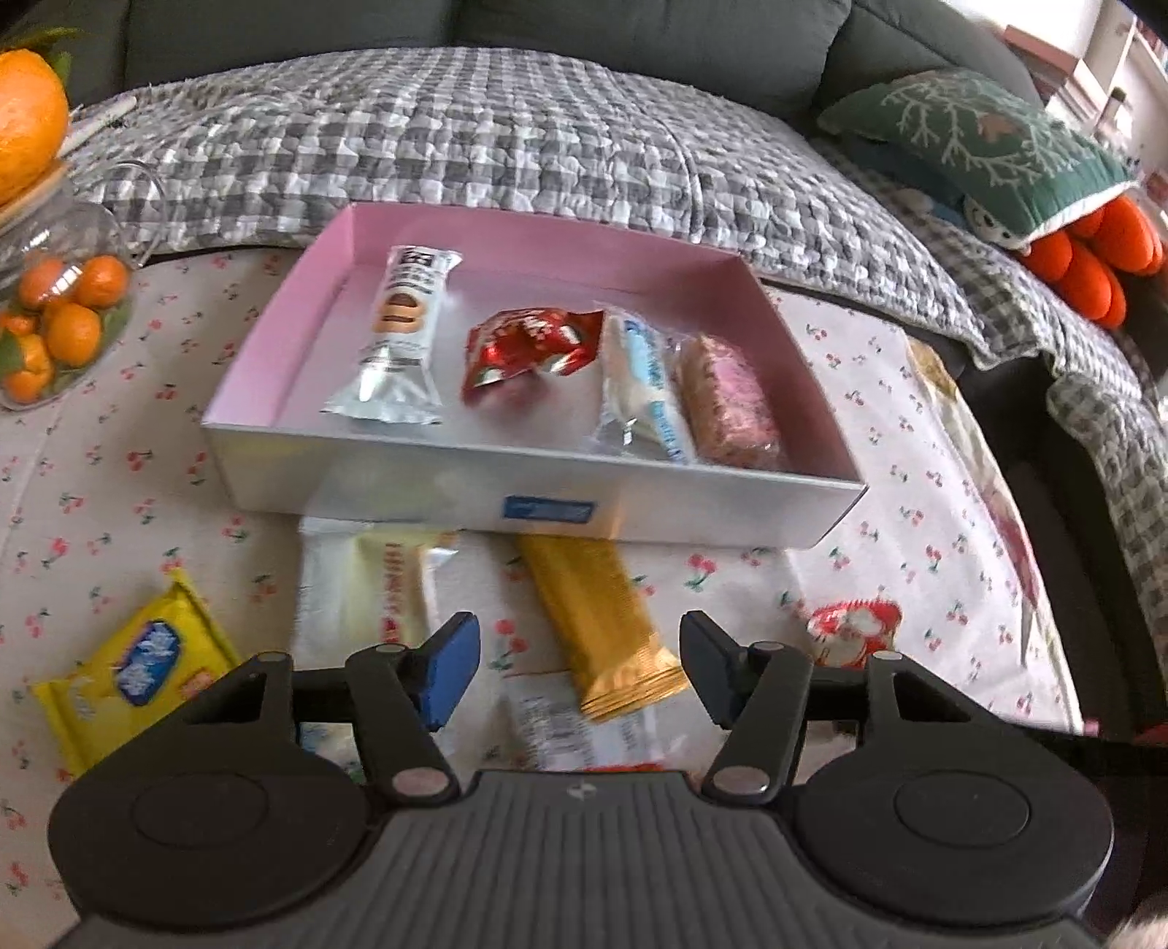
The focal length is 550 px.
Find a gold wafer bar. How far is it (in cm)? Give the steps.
Position in the image: (603, 625)
Endpoints: (554, 632), (641, 597)
Span in the image = sqrt((641 - 554)^2 + (632 - 597)^2) = 94 px
True span: about 3.4 cm
Depth = focal length * true span / span in the image = 550 * 3.4 / 94 = 19.9 cm
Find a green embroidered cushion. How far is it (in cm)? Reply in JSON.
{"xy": [971, 147], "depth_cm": 43.9}
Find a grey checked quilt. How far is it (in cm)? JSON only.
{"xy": [512, 147], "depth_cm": 31.3}
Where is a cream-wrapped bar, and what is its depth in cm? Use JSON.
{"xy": [373, 585], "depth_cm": 17.6}
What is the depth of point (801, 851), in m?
0.047
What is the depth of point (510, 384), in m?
0.262
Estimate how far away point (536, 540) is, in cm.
20.7
